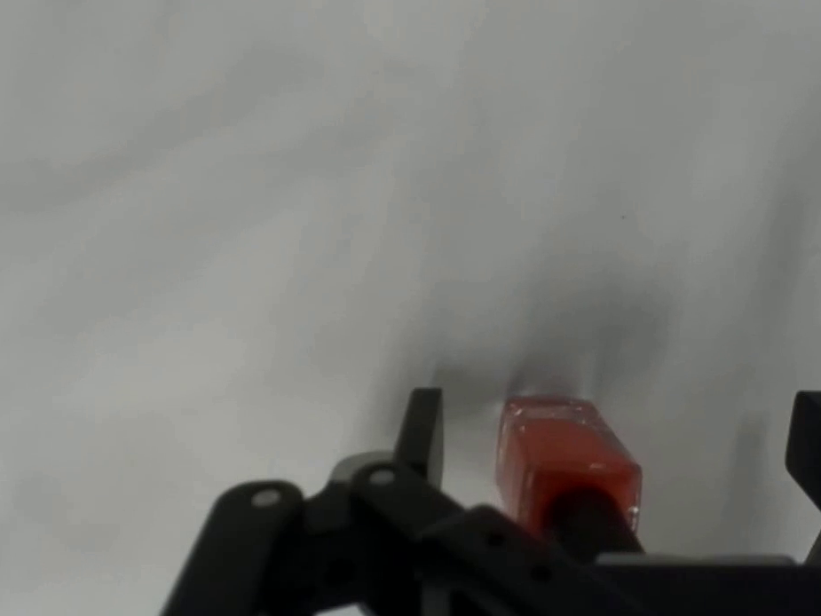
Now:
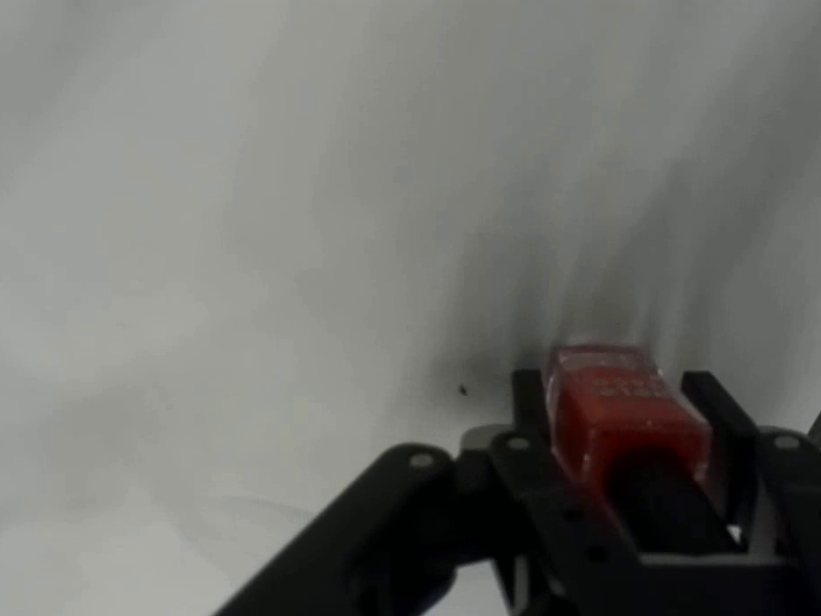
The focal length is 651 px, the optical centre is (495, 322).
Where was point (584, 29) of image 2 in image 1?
[578, 247]
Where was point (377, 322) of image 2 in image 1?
hidden
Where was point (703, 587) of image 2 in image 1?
on the gripper
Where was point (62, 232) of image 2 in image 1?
[128, 403]
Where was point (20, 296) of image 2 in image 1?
[84, 456]
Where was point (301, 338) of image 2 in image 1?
hidden
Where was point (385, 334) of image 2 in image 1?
hidden
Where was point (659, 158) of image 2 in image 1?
[642, 348]
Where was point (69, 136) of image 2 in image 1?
[147, 325]
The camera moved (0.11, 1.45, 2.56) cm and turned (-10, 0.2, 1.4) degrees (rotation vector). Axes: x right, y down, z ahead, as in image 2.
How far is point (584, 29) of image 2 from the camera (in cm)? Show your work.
Match in image 1: (578, 247)
Lens distortion: small
With the camera's turn undone = (578, 247) rotated by (10, -0.2, -1.4) degrees = (575, 126)
Parallax in y = 126 - 29 = 97 px
Pixels from centre = 126 - 322 = -196 px
Depth = (focal length · move down - pixels from centre · move ahead) / parallax = (651 · 1.45 - (-196) · 2.56) / 97 = (943.95 - (-501.76)) / 97 = 1445.71 / 97 = 14.9 cm
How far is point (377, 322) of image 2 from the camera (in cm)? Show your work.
Match in image 1: hidden, so can't triangulate
Estimated depth ≈ 17.0 cm
